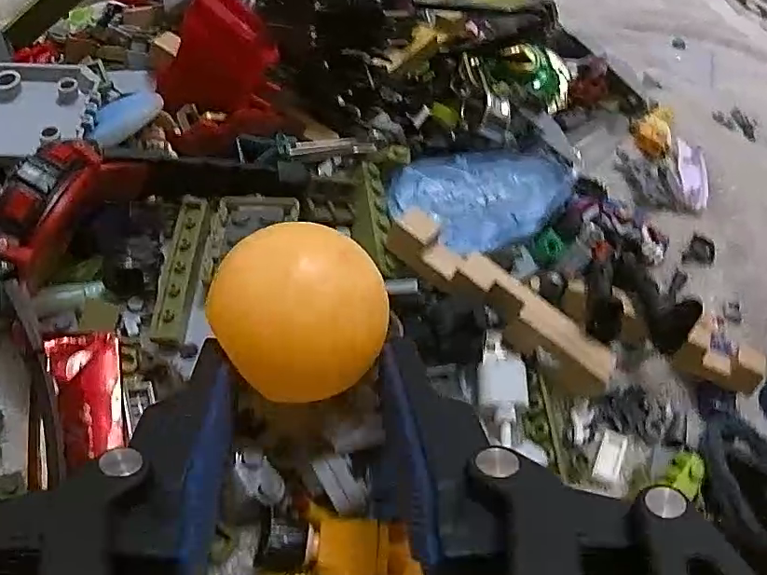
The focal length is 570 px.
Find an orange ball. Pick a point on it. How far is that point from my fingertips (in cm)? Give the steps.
Where the fingertips would meet: at (302, 353), depth ≈ 13.1 cm
Orange ball: at (294, 309), depth ≈ 10.0 cm
Forward = object depth - fingertip depth = 10.0 - 13.1 = -3.1 cm
Right of the fingertips ≈ -0.1 cm
Down from the fingertips ≈ -1.6 cm
Total distance = √(forward² + right² + down²) = √((-3.1)² + (-0.1)² + (-1.6)²) = 3.5 cm
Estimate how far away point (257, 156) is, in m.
0.182
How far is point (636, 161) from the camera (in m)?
0.229
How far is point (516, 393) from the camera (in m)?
0.139
